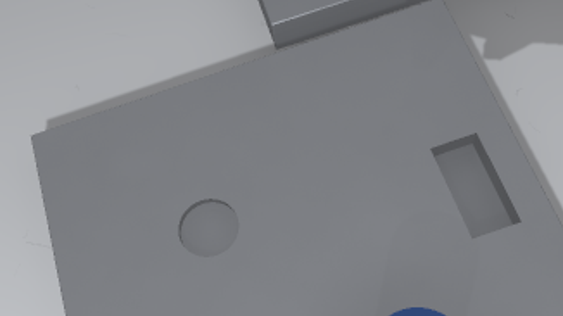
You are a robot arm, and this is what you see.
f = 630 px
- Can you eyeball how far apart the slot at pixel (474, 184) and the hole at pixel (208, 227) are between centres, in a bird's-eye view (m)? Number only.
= 0.111
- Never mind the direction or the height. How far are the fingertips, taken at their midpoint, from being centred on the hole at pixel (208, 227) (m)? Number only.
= 0.114
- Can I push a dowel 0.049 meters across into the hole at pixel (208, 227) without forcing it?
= No.
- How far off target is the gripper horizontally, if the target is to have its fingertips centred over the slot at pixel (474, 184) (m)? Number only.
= 0.121
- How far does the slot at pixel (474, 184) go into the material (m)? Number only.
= 0.010
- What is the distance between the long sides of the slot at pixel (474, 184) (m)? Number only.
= 0.021
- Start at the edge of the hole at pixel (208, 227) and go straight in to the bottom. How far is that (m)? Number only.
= 0.004
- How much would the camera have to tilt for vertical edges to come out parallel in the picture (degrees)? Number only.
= 64
